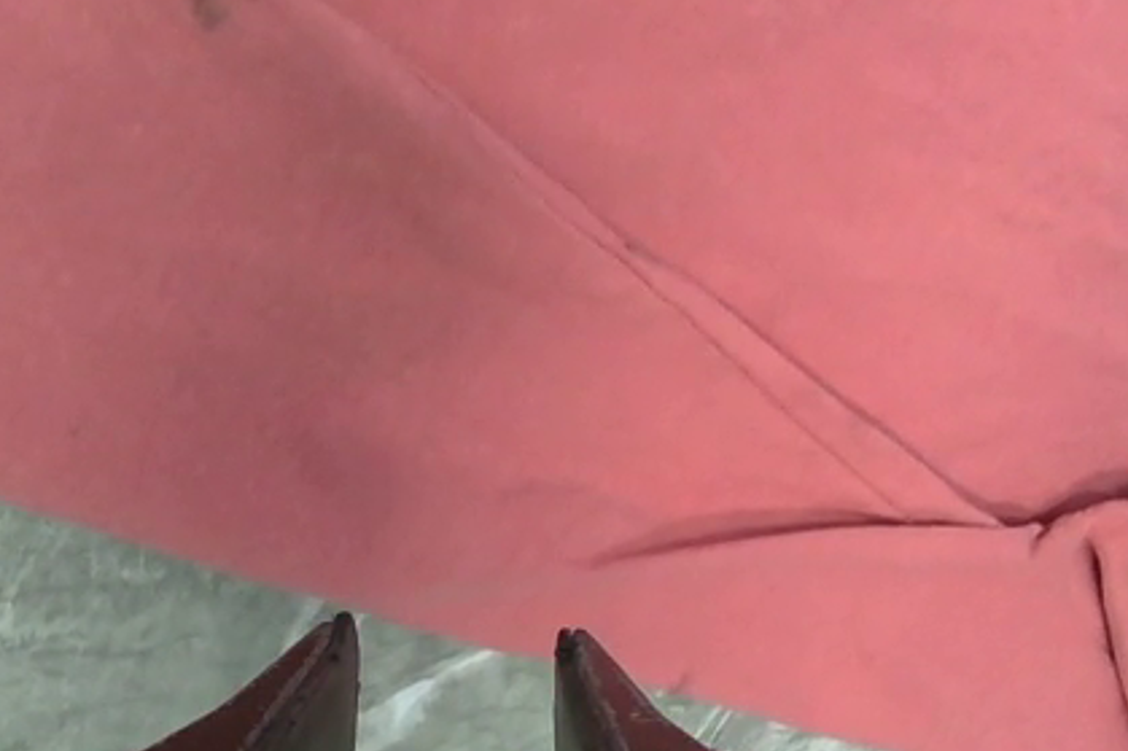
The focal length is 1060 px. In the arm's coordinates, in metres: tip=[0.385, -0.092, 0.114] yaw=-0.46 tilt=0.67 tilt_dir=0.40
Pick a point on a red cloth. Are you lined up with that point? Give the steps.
Red cloth: pixel (779, 281)
Going straight down, the gripper lands at: (264, 444)
Offset right in the image ≈ 0.137 m
Offset up in the image ≈ 0.028 m
Image right, in the arm's axes = (cos(yaw), sin(yaw)) = (cos(-0.46), sin(-0.46)) = (0.896, -0.444)
Image up, in the arm's axes = (-sin(yaw), cos(yaw)) = (0.444, 0.896)
Move = offset right × image right + offset up × image up = 0.137 × (0.896, -0.444) + 0.028 × (0.444, 0.896) = (0.135, -0.036) m
New position = tip + move = (0.385, -0.092) + (0.135, -0.036) = (0.520, -0.128) m
Length of the move = √(0.135² + (-0.036)²) = 0.140 m
Lined up (within 0.02 m)? 0.140 ≥ 0.02, so no
